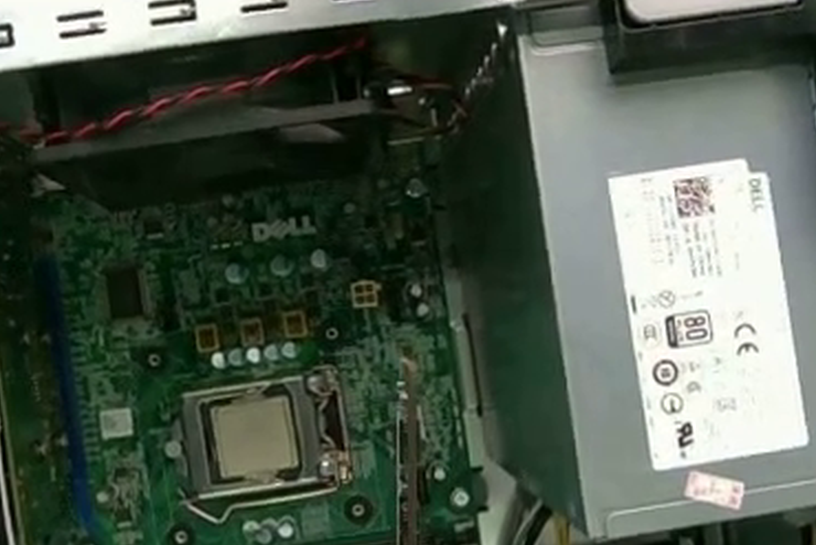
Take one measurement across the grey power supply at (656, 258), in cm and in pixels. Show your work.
True size ≈ 11.7 cm
Opposite edges: (632, 82), (693, 524)
Size in the image = √((693 − 632)² + (524 − 82)²) = 446 px
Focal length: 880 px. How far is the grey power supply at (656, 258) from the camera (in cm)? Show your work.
Depth = focal length × true size ÷ size in the image = 880 × 11.7 ÷ 446 = 23.1 cm
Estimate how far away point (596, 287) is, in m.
0.23
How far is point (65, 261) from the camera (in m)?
0.36
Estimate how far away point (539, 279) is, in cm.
24.3
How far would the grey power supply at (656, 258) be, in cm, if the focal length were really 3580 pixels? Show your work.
Depth = focal length × true size ÷ size in the image = 3580 × 11.7 ÷ 446 = 93.9 cm
